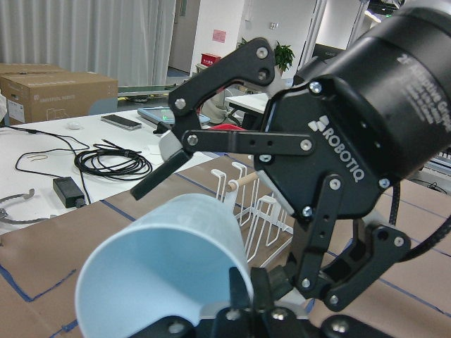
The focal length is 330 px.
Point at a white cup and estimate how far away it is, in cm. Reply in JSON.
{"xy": [163, 267], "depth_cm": 20.3}
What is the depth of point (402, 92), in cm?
14.6
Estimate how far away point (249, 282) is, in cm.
13.8
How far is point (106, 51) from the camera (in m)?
3.834
